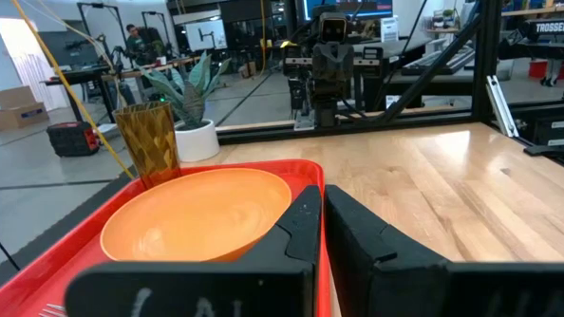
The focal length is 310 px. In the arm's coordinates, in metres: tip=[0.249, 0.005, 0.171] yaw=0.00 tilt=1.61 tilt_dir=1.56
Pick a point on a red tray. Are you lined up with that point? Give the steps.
Red tray: at (36, 287)
Spot straight below the gripper: below the image
Offset right in the image ≈ -0.335 m
Offset up in the image ≈ 0.192 m
Image right, in the arm's axes = (cos(yaw), sin(yaw)) = (cos(0.00), sin(0.00)) = (1.000, 0.000)
Image up, in the arm's axes = (-sin(yaw), cos(yaw)) = (0.000, 1.000)
Move = offset right × image right + offset up × image up = -0.335 × (1.000, 0.000) + 0.192 × (0.000, 1.000) = (-0.335, 0.192) m
Goal = tip + move = (0.249, 0.005) + (-0.335, 0.192) = (-0.086, 0.197) m
Distance to move = √((-0.335)² + 0.192²) = 0.386 m
Lined up (within 0.02 m)? 0.386 ≥ 0.02, so no
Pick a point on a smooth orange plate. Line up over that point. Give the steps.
Smooth orange plate: at (197, 219)
Spot straight below the gripper: below the image
Offset right in the image ≈ -0.175 m
Offset up in the image ≈ 0.304 m
Image right, in the arm's axes = (cos(yaw), sin(yaw)) = (cos(0.00), sin(0.00)) = (1.000, 0.000)
Image up, in the arm's axes = (-sin(yaw), cos(yaw)) = (0.000, 1.000)
Move = offset right × image right + offset up × image up = -0.175 × (1.000, 0.000) + 0.304 × (0.000, 1.000) = (-0.175, 0.304) m
Goal = tip + move = (0.249, 0.005) + (-0.175, 0.304) = (0.074, 0.309) m
Distance to move = √((-0.175)² + 0.304²) = 0.351 m
Lined up before moving (within 0.02 m)? 0.351 ≥ 0.02, so no
